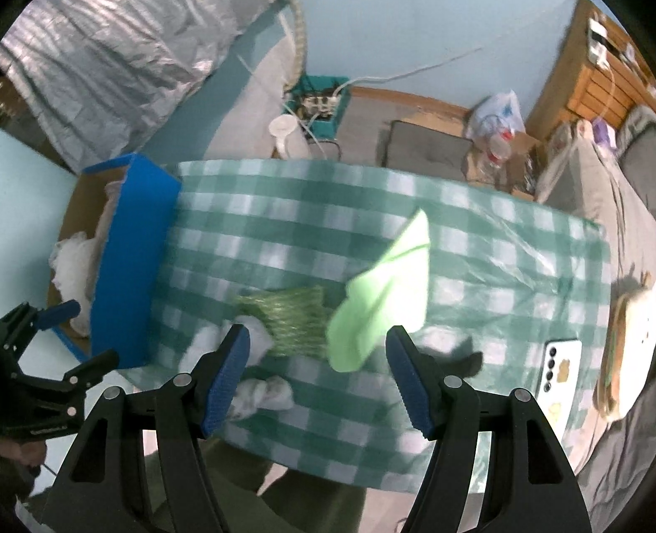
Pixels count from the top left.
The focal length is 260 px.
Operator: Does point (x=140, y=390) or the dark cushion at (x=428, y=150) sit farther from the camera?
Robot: The dark cushion at (x=428, y=150)
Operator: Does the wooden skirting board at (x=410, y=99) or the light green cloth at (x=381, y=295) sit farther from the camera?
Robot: The wooden skirting board
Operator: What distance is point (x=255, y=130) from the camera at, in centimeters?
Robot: Approx. 94 centimeters
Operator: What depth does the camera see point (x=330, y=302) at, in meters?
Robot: Approx. 0.28 meters
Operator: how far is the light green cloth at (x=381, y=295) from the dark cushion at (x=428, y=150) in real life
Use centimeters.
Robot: Approx. 71 centimeters
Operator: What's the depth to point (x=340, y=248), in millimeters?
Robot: Approx. 292 millimeters
